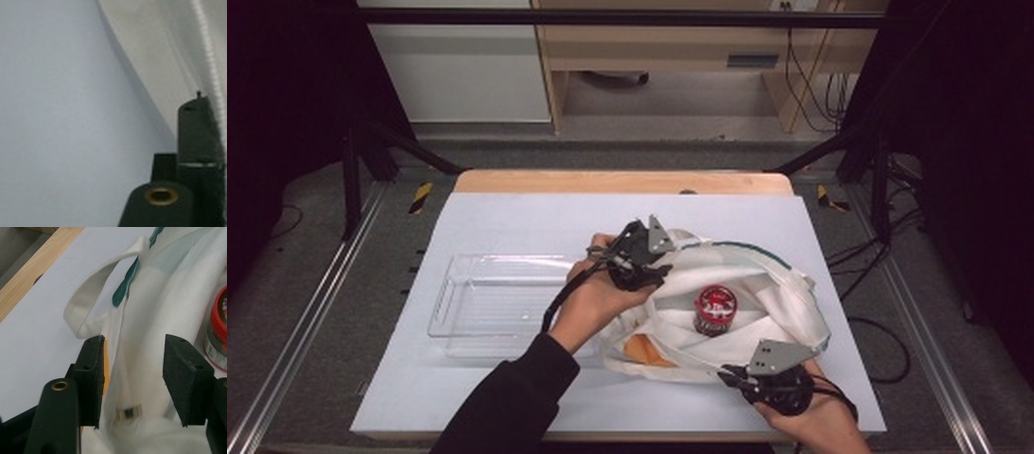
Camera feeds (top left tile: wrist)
How far is the surface at (x=119, y=126) from where the picture was taken? I need it in inches. A rough figure will do. Number only.
=> 6
How far away from the viewer does the surface at (x=53, y=152) sit? I need it in inches. A rough figure will do. Number only.
=> 6
Compute the depth of the surface at (x=1, y=89) in camera coordinates. I need it in inches. A rough figure will do. Number only.
=> 6
What distance is the surface at (x=160, y=53) from the camera at? I need it in inches. A rough figure will do. Number only.
=> 6
how far is it the surface at (x=53, y=152) to the surface at (x=212, y=145)
I need it in inches. A rough figure will do. Number only.
=> 3
What's the depth to the surface at (x=212, y=145)? I need it in inches. A rough figure will do. Number only.
=> 3
Estimate the camera's range to the surface at (x=55, y=126). I need it in inches. A rough figure will do. Number only.
=> 6
What's the camera's distance to the surface at (x=154, y=76)? I need it in inches. A rough figure will do. Number only.
=> 6
